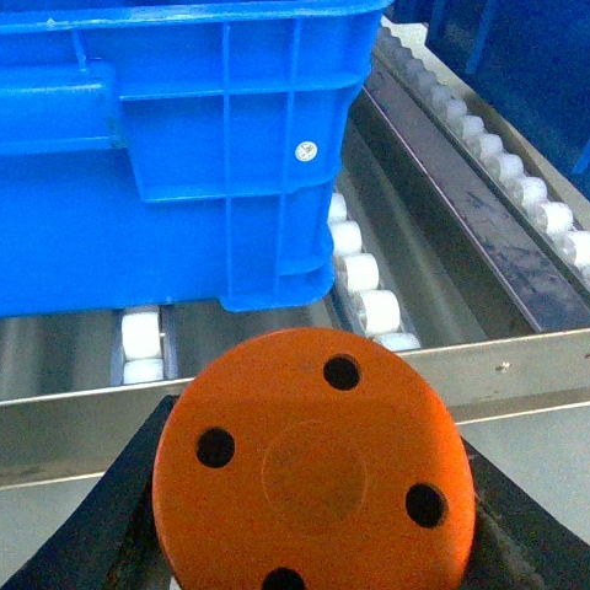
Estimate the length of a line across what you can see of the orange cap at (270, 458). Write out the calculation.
Real size ≈ 4.7 cm
Edge pixels: (155, 458), (467, 458)
Apparent size = 467 - 155 = 312 px
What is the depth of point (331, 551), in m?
0.063
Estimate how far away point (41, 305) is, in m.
0.278
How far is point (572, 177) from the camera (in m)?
0.409
